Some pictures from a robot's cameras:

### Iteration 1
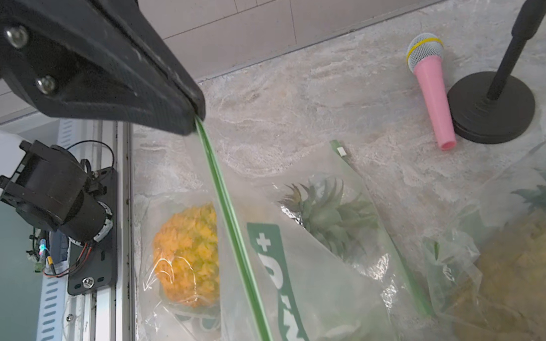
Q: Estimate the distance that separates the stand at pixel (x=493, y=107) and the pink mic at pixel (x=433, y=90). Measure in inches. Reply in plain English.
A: Just about 3.3 inches.

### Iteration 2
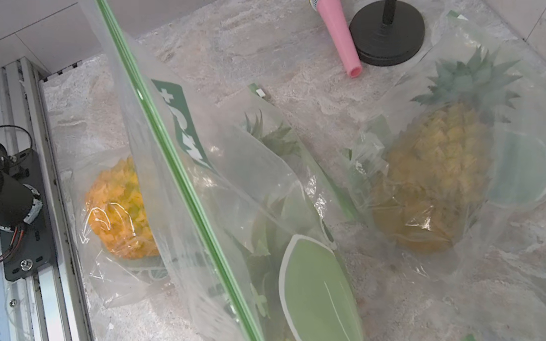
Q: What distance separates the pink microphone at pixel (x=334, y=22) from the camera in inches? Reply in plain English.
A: Close to 22.0 inches.
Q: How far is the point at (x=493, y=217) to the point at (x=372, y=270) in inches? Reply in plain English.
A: Around 6.4 inches.
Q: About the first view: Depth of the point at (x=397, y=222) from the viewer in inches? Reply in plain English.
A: The camera is 17.3 inches from the point at (x=397, y=222).
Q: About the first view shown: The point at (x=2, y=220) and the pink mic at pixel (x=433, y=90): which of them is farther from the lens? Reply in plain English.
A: The point at (x=2, y=220), by depth.
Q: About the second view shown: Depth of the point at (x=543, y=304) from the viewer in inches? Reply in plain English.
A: 13.6 inches or so.
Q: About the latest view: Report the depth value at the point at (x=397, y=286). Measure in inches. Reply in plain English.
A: Its depth is about 15.0 inches.
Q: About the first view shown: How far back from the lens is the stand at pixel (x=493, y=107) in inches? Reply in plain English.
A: 19.1 inches.
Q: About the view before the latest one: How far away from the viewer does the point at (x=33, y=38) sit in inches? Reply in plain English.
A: 5.6 inches.
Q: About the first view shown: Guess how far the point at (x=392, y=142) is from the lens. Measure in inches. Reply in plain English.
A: 20.1 inches or so.
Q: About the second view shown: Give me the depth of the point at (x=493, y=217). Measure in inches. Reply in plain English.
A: It's roughly 15.9 inches from the lens.
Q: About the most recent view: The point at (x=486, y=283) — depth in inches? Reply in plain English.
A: Somewhere near 14.4 inches.
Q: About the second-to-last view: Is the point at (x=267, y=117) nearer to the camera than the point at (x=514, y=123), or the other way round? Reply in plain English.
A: That would be the point at (x=514, y=123).
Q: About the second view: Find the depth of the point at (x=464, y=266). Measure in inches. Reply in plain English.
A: The point at (x=464, y=266) sits about 15.0 inches away.
